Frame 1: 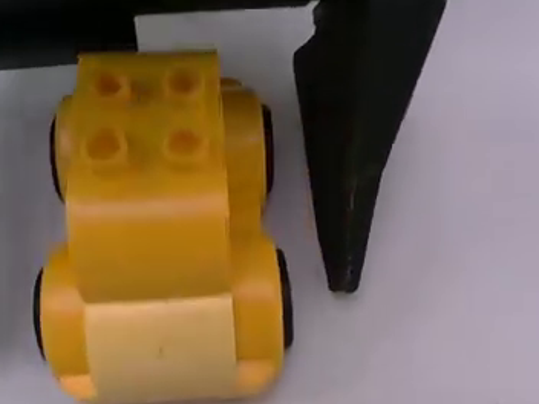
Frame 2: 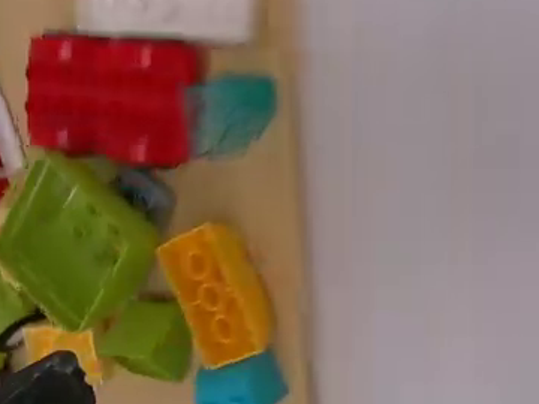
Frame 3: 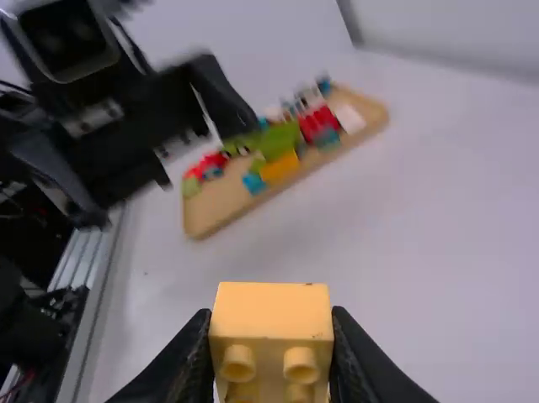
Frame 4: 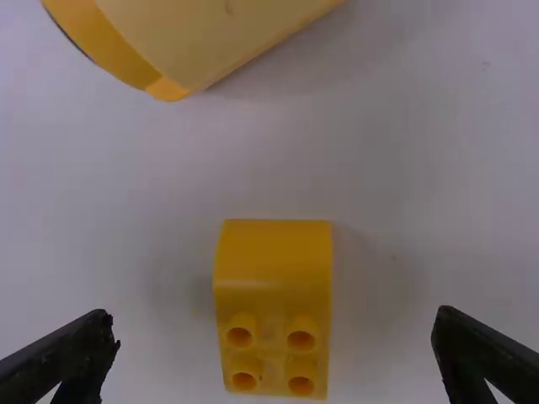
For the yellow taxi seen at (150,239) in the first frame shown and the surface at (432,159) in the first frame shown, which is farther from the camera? The surface at (432,159) in the first frame shown.
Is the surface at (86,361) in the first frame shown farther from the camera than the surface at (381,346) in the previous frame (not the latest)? No.
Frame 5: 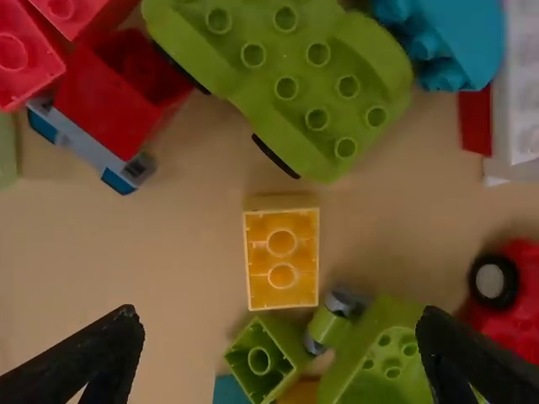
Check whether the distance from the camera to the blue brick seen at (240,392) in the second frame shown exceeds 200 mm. Yes.
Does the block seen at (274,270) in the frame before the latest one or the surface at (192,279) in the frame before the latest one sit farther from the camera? The surface at (192,279) in the frame before the latest one.
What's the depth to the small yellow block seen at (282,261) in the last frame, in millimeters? Approx. 147 mm.
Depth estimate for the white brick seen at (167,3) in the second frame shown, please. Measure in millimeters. Approx. 278 mm.
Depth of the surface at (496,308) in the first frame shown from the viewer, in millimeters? Approx. 173 mm.
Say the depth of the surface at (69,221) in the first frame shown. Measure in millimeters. Approx. 121 mm.
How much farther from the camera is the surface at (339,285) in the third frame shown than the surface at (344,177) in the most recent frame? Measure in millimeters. 178 mm.
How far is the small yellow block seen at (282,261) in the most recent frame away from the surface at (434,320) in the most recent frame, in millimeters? Approx. 73 mm.
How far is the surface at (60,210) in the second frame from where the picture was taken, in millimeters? Approx. 302 mm.
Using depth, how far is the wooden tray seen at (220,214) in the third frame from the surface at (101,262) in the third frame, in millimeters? Approx. 229 mm.
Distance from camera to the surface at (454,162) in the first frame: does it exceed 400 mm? No.
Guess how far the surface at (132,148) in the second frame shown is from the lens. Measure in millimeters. Approx. 280 mm.
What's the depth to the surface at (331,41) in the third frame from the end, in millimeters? Approx. 787 mm.
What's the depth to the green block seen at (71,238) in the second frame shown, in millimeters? Approx. 304 mm.
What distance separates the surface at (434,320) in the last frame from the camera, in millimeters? Approx. 86 mm.
